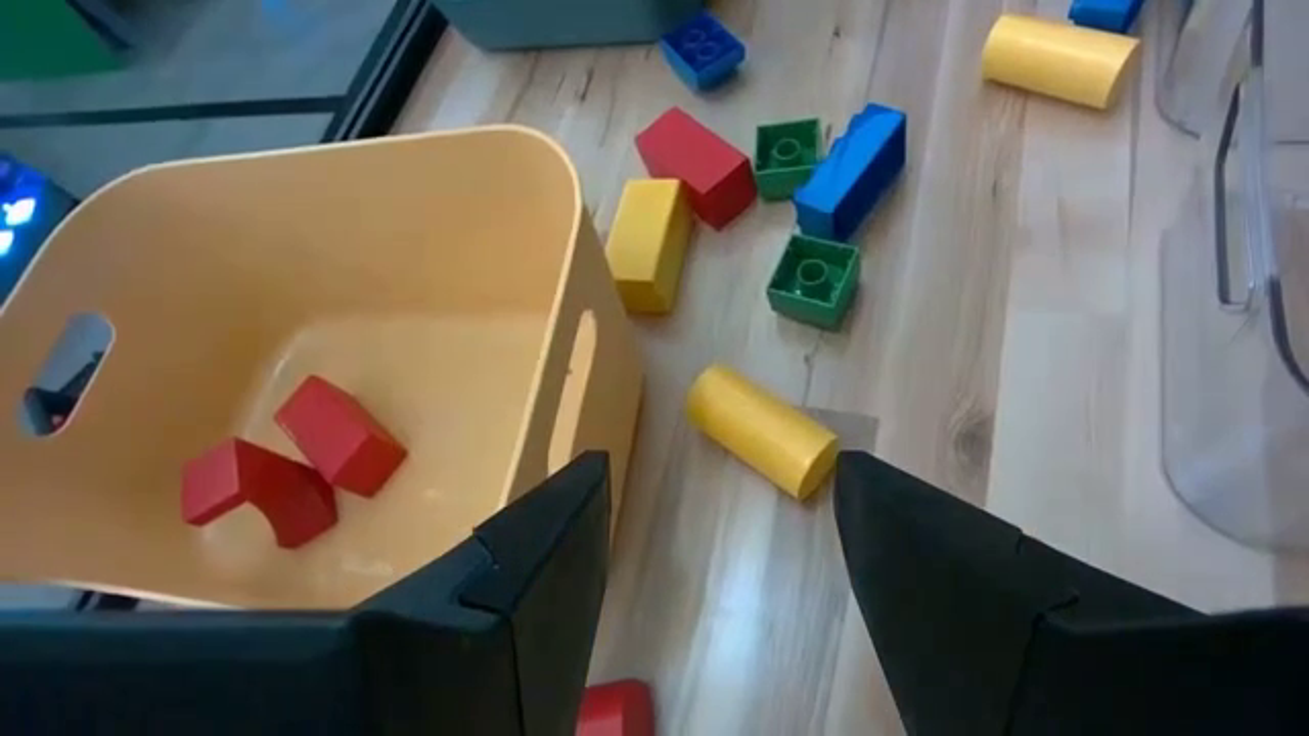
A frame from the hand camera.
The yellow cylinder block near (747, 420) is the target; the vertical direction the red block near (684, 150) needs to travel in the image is down.
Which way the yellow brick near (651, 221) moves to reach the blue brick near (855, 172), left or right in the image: right.
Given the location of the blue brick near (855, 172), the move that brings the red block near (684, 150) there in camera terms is 76 millimetres right, 24 millimetres down and 41 millimetres back.
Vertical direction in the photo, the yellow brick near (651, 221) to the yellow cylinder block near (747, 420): down.
